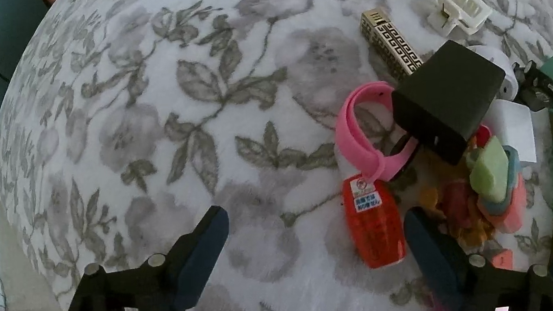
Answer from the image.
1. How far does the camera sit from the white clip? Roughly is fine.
I'd estimate 15 cm.
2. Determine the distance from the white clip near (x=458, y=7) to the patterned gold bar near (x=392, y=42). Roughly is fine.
8 cm
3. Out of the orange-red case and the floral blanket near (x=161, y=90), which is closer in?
It looks like the orange-red case is nearer.
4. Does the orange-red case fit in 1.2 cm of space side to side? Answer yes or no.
No.
